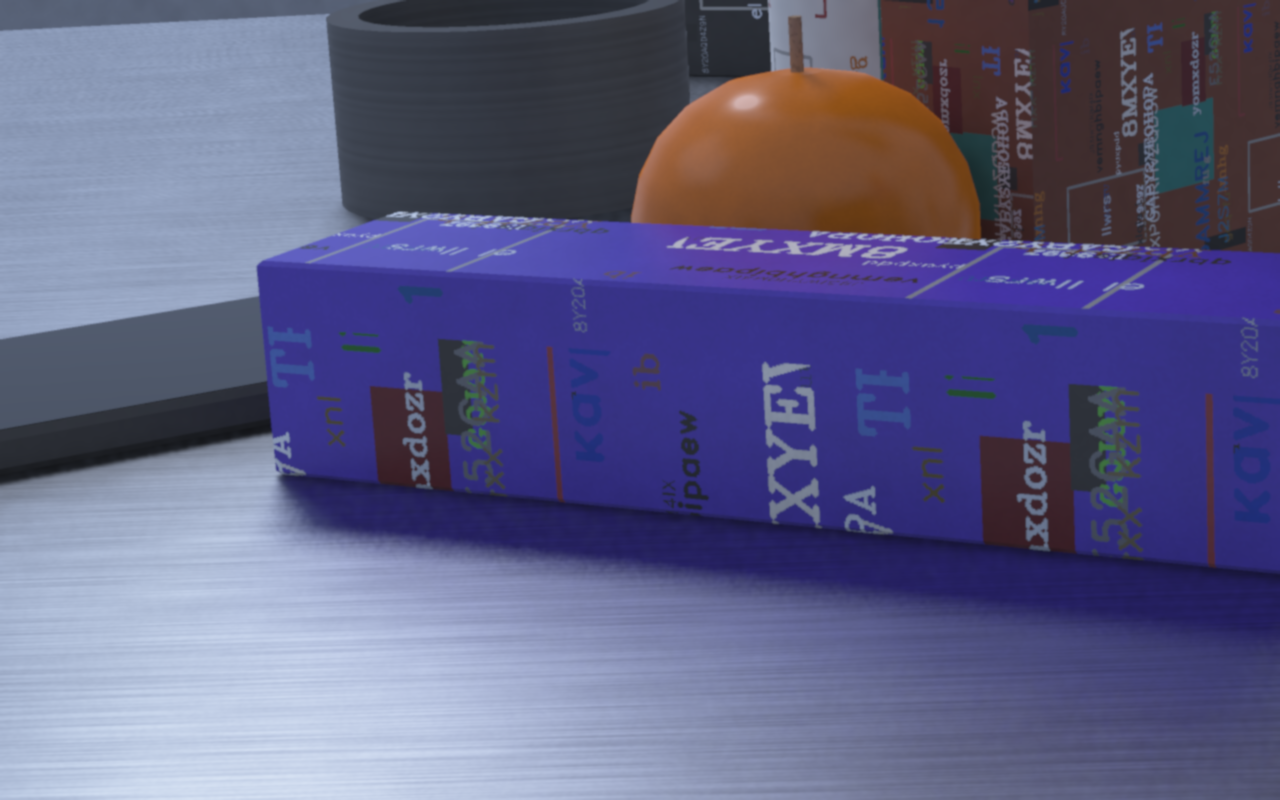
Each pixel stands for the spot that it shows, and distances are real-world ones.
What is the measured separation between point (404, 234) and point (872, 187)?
3.29 inches

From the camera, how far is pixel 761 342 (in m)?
0.472

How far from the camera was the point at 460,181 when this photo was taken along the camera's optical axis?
73.5cm

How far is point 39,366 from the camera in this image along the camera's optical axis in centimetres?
58.2

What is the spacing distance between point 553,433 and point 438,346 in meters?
0.025

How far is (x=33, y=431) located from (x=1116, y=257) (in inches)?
7.78

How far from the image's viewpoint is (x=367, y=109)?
0.745m

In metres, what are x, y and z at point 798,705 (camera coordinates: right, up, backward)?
(0.021, -0.041, -0.399)

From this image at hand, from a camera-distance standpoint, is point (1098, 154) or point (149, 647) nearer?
point (149, 647)

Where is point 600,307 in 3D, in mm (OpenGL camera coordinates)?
(-6, 15, -485)

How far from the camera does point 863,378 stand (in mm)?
465

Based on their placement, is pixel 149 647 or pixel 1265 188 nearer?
pixel 149 647

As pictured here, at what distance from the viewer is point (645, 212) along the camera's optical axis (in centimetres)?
54.3

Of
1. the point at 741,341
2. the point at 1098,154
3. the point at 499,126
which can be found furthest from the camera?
the point at 499,126

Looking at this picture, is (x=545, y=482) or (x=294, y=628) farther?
(x=545, y=482)

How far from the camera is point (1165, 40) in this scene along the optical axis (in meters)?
0.574

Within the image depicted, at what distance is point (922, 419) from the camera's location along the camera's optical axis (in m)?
0.461

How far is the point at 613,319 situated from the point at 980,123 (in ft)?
0.362

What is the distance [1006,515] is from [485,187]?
0.300 meters

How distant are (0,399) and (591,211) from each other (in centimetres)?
21.6

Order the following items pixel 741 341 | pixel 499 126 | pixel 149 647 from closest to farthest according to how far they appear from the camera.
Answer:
pixel 149 647 < pixel 741 341 < pixel 499 126

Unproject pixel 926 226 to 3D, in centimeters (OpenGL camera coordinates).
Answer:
(5.1, 3.1, -53.0)

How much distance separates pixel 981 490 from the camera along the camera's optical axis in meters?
0.459
